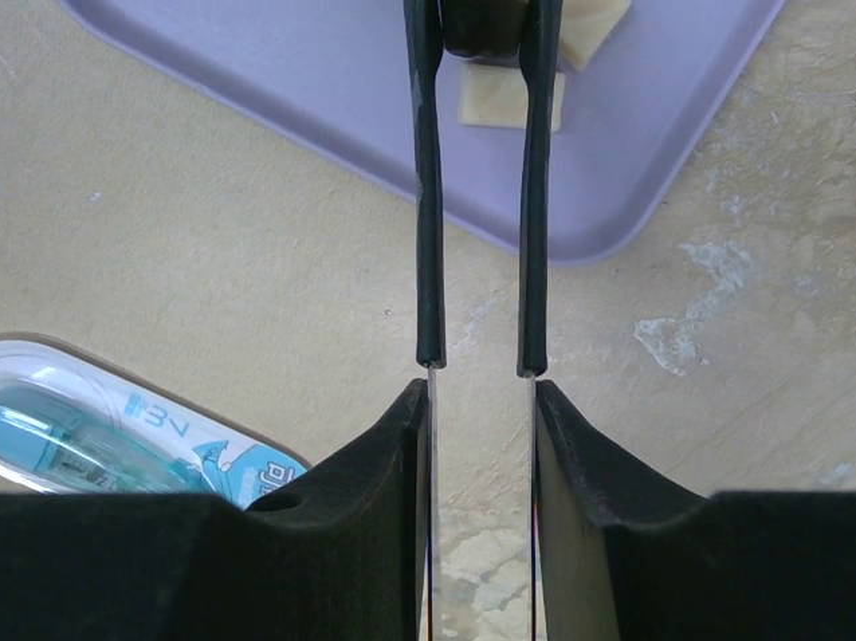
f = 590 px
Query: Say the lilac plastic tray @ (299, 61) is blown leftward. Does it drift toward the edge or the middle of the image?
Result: The edge.
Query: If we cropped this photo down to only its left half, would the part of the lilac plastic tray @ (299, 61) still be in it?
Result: Yes.
